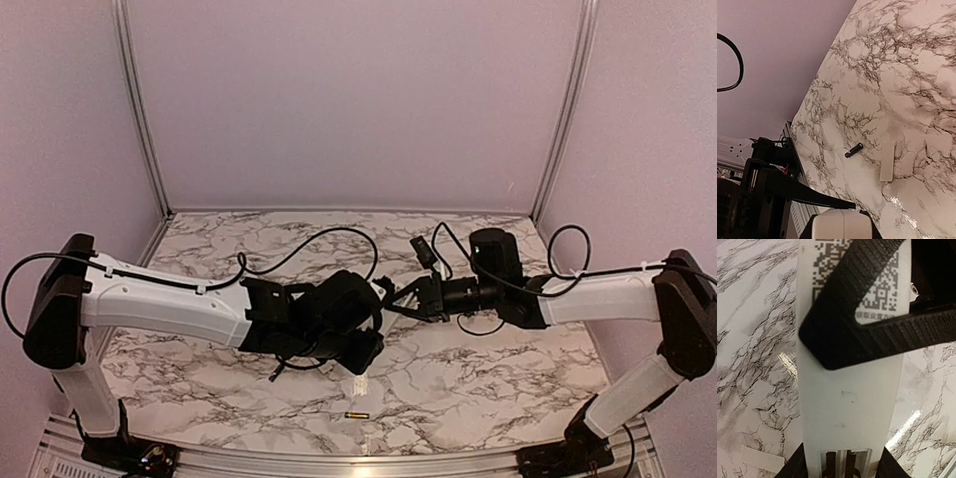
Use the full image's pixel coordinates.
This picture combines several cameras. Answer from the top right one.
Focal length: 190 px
**does the gripper need to shift left to line up with the small white cover plate at (886, 161)
Reply YES or NO.**
NO

**Along the line the hand is pointing, how far ahead of the fingertips does the dark battery at (854, 151) lie?**
225 millimetres

**Robot self-check: advance 70 millimetres in gripper direction; still short of the small white cover plate at (886, 161)? Reply YES or NO.**
YES

**what's the side-to-side gap from the fingers to the dark battery at (854, 151)**
33 millimetres right

